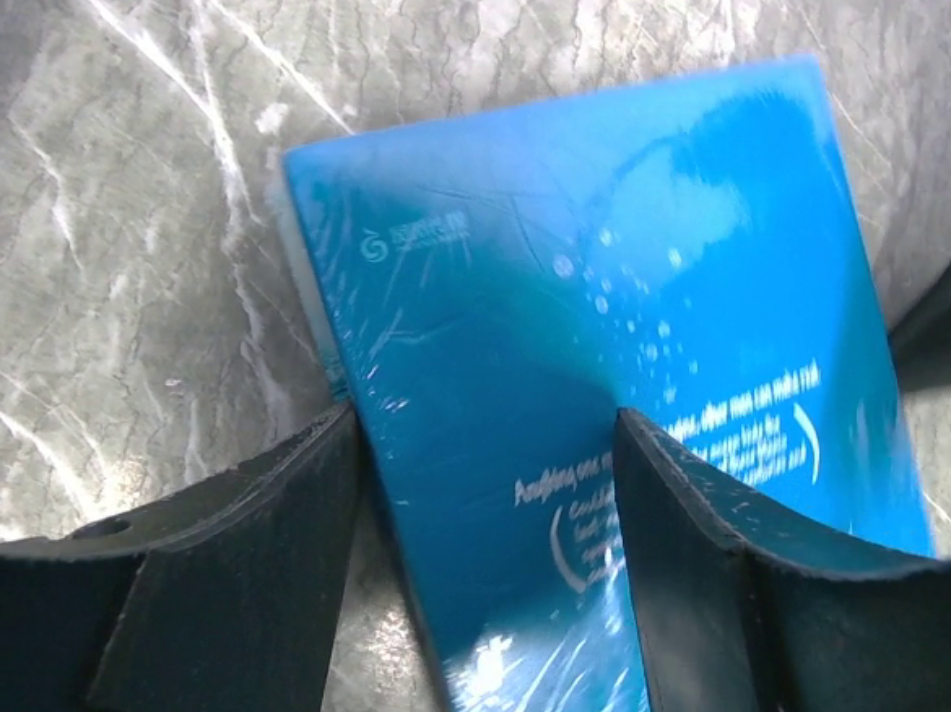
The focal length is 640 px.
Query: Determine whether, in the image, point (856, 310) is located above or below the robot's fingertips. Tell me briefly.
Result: Point (856, 310) appears above the robot's fingertips in the image.
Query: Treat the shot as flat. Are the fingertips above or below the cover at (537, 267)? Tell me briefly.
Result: In the shot, the fingertips are below the cover at (537, 267).
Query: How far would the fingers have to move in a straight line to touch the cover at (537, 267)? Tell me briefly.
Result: About 1.5 inches straight-line.
